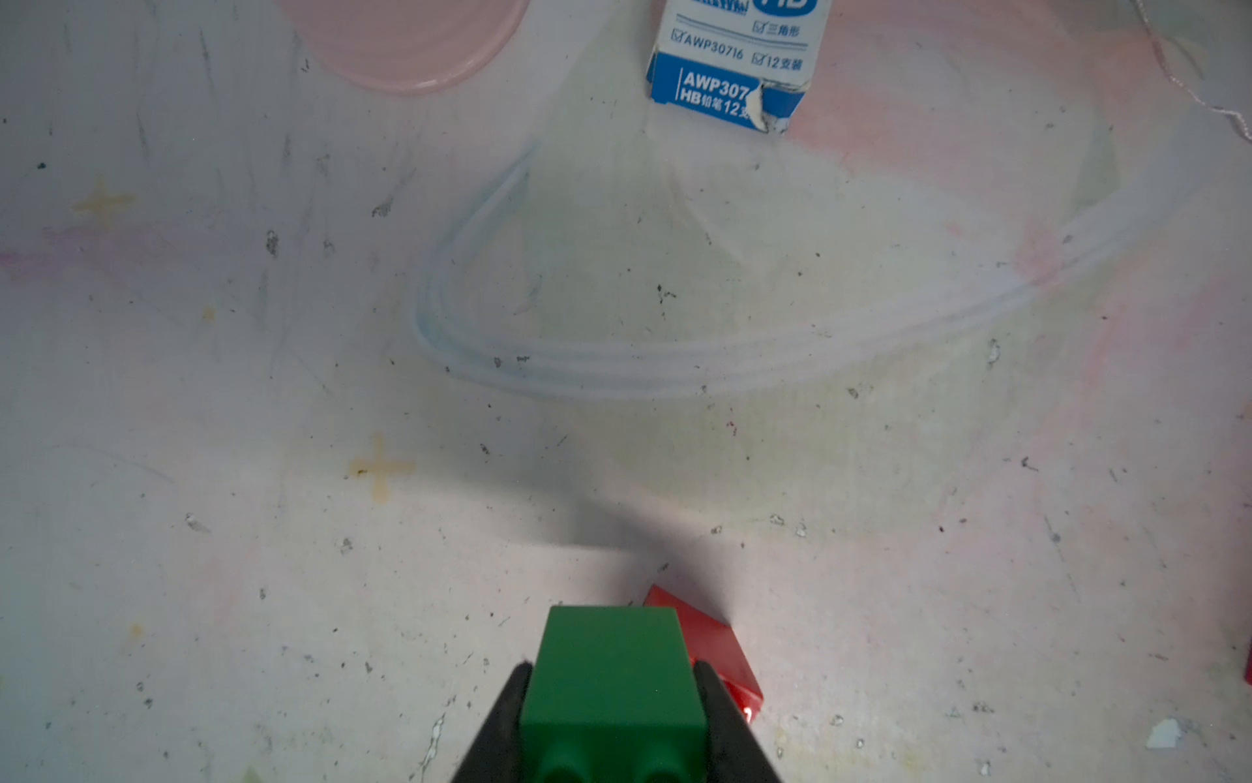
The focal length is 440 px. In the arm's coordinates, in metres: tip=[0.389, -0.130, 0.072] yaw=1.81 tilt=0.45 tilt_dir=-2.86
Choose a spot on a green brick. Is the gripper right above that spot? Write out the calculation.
Green brick: pixel (615, 724)
Where the gripper would land: (612, 668)
Offset right in the image ≈ 0.001 m
Offset up in the image ≈ 0.007 m, after correcting for the viewing angle (in raw pixels, the point is below the landing spot)
Image right, in the arm's axes = (cos(yaw), sin(yaw)) = (cos(1.81), sin(1.81)) = (-0.237, 0.972)
Image up, in the arm's axes = (-sin(yaw), cos(yaw)) = (-0.972, -0.237)
Move = offset right * image right + offset up * image up = 0.001 * (-0.237, 0.972) + 0.007 * (-0.972, -0.237) = (-0.007, -0.001) m
Target = tip + move = (0.389, -0.130) + (-0.007, -0.001) = (0.382, -0.131) m
Length of the move = sqrt((-0.007)^2 + (-0.001)^2) = 0.007 m
Lined up (within 0.02 m)? 0.007 < 0.02, so yes
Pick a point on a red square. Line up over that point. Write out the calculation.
Red square: pixel (711, 640)
Where the gripper would land: (612, 668)
Offset right in the image ≈ 0.031 m
Offset up in the image ≈ -0.017 m, after correcting for the viewing angle (in raw pixels, the point is above the landing spot)
Image right, in the arm's axes = (cos(yaw), sin(yaw)) = (cos(1.81), sin(1.81)) = (-0.237, 0.972)
Image up, in the arm's axes = (-sin(yaw), cos(yaw)) = (-0.972, -0.237)
Move = offset right * image right + offset up * image up = 0.031 * (-0.237, 0.972) + (-0.017) * (-0.972, -0.237) = (0.009, 0.034) m
Target = tip + move = (0.389, -0.130) + (0.009, 0.034) = (0.398, -0.096) m
Length of the move = sqrt(0.009^2 + 0.034^2) = 0.035 m
Lined up before the move (within 0.02 m)? 0.035 >= 0.02, so no
